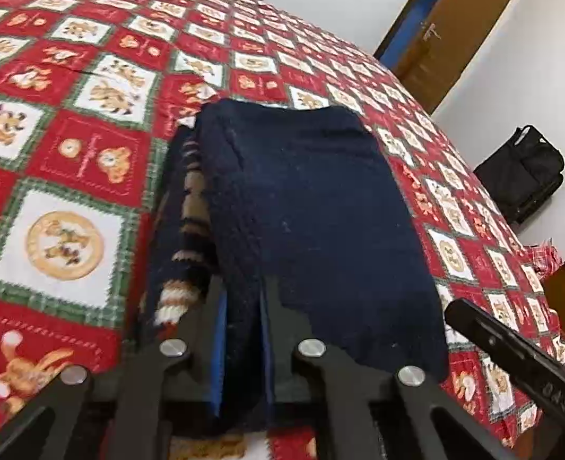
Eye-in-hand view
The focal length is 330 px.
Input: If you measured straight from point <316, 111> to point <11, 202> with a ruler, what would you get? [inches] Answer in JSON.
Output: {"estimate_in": 11.1}
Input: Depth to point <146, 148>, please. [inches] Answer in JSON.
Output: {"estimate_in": 10.3}
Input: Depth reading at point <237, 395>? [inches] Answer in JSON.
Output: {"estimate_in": 4.7}
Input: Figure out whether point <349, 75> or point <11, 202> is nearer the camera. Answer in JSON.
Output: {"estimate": "point <11, 202>"}
